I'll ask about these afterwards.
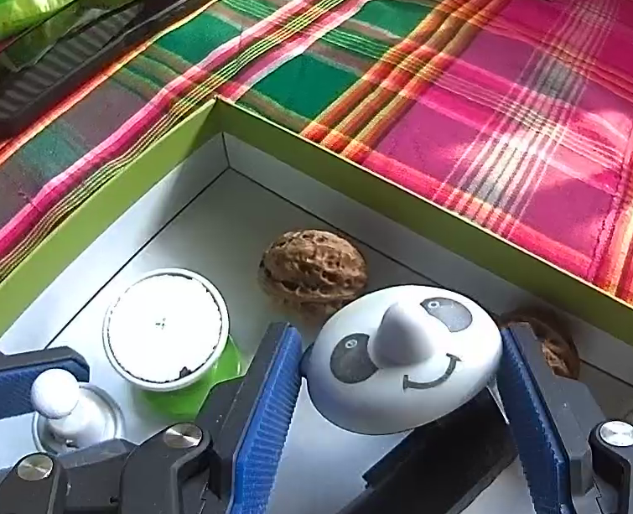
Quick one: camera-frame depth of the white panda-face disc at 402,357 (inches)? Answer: around 4.0 inches
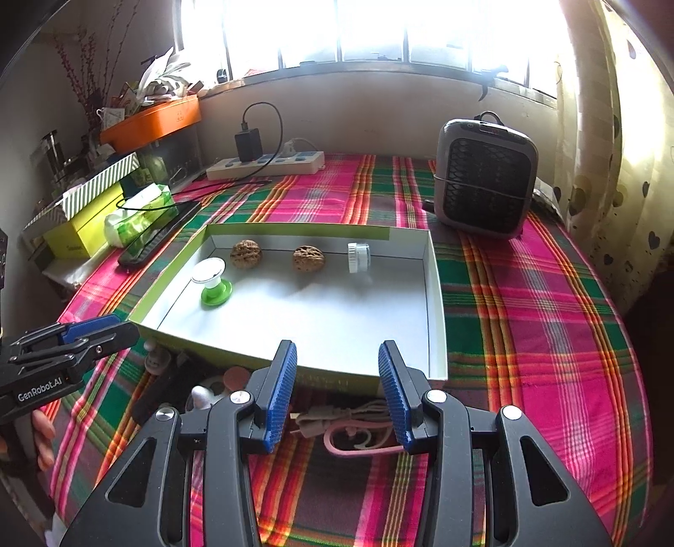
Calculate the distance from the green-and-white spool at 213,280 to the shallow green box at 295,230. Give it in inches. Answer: around 3.7 inches
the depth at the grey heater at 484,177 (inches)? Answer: around 8.9 inches
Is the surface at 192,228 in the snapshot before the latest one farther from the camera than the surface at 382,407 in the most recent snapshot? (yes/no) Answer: yes
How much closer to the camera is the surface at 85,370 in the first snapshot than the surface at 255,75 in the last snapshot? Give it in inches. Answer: 12.4 inches
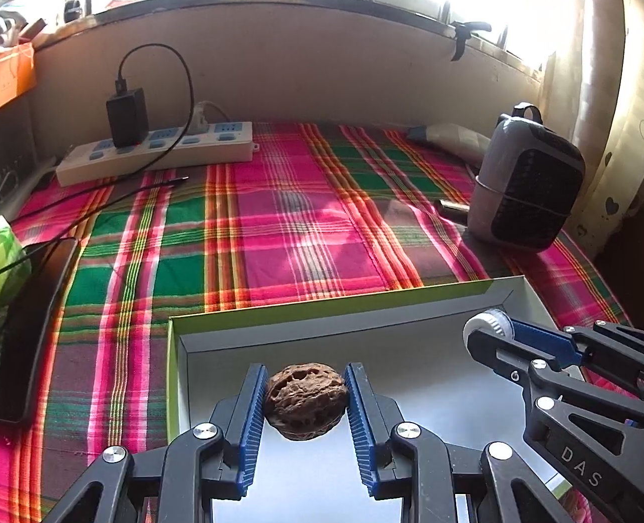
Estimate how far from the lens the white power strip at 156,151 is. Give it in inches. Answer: around 11.5 inches
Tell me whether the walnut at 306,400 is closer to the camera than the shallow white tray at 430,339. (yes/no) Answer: yes
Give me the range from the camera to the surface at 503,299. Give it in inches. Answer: around 8.5 inches
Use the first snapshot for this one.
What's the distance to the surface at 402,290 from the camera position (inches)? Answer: around 4.7 inches
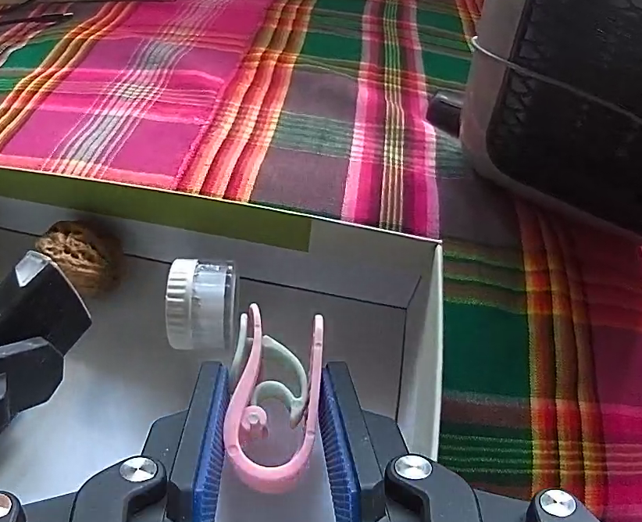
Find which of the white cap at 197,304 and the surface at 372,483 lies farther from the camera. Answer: the white cap at 197,304
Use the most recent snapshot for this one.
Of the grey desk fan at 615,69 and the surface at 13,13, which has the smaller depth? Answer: the grey desk fan at 615,69
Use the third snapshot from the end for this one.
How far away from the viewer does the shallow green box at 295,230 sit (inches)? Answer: around 9.9 inches
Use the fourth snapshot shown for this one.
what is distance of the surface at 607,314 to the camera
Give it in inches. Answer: around 6.7 inches
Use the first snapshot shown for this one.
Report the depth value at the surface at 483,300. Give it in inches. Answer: around 6.0 inches
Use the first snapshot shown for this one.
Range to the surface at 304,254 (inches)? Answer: around 5.6 inches
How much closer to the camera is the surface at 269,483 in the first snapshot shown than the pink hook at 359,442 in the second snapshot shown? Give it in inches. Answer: 1.7 inches
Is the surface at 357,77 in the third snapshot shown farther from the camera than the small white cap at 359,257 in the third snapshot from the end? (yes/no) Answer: yes
